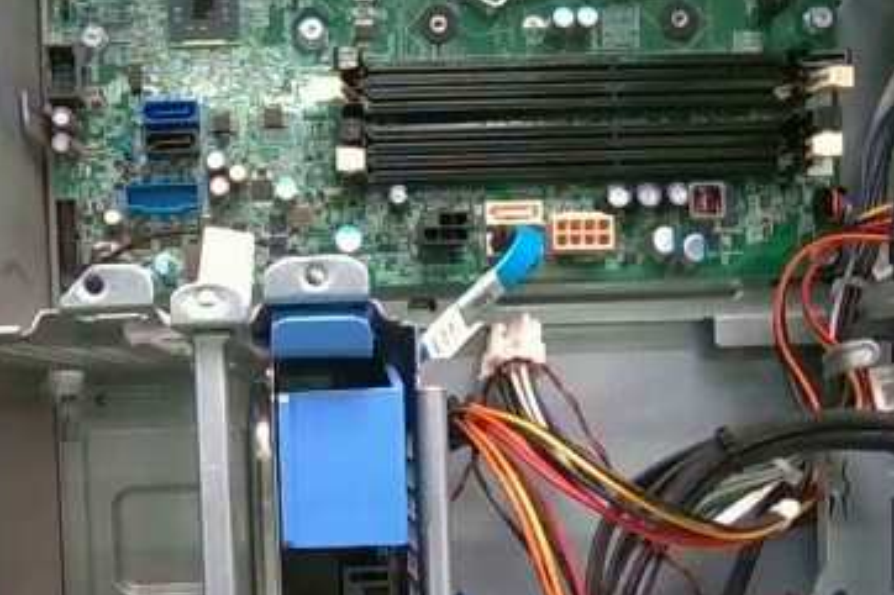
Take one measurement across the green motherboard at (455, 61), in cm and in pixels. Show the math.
Real size ≈ 22.9 cm
Endpoints: (50, 61), (803, 61)
Size in the image = 803 - 50 = 753 px
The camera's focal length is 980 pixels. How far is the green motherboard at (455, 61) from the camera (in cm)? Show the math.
Distance from the camera = focal length * real size / size in the image = 980 * 22.9 / 753 = 29.8 cm
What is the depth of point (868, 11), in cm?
31.6
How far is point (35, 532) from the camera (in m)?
0.283
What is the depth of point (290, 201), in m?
0.302
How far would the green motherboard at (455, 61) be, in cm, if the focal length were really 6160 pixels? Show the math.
Distance from the camera = focal length * real size / size in the image = 6160 * 22.9 / 753 = 187.3 cm
